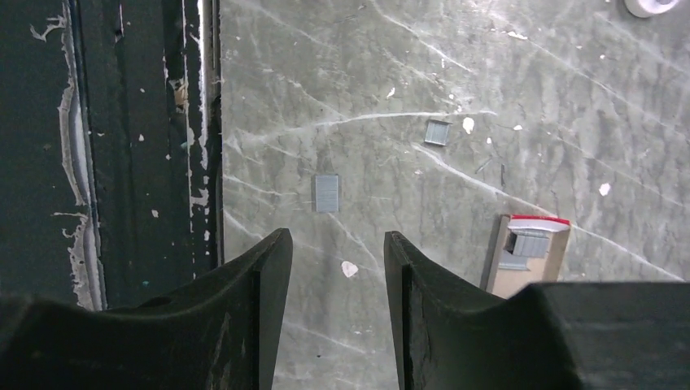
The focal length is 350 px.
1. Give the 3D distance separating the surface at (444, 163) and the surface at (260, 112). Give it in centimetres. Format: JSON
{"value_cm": 10.4}
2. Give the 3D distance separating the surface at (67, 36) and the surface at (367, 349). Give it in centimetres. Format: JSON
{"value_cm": 23.3}
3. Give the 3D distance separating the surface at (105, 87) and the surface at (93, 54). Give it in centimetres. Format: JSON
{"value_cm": 1.6}
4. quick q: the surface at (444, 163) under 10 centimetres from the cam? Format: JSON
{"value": false}
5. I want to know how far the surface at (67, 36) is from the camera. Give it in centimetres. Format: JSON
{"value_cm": 16.7}
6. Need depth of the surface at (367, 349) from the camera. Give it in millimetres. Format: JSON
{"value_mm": 222}
